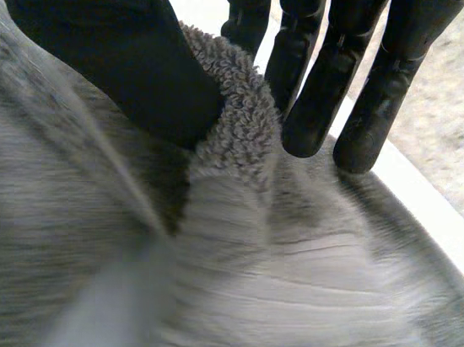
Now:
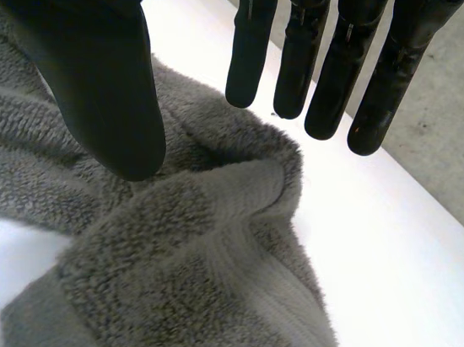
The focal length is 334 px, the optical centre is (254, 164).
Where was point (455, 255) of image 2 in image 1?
out of view
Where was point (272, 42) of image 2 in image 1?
hidden
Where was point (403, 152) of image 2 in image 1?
[433, 167]
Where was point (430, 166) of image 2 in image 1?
out of view
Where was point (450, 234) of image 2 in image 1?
out of view
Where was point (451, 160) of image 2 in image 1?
out of view
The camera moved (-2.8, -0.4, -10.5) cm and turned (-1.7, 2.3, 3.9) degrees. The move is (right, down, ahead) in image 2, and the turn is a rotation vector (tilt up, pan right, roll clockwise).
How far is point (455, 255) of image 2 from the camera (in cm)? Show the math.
Same point in image 1: out of view, so can't triangulate
Depth by eye: about 48.6 cm
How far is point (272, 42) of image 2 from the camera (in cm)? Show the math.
Same point in image 1: hidden, so can't triangulate
Depth by eye: about 71.7 cm
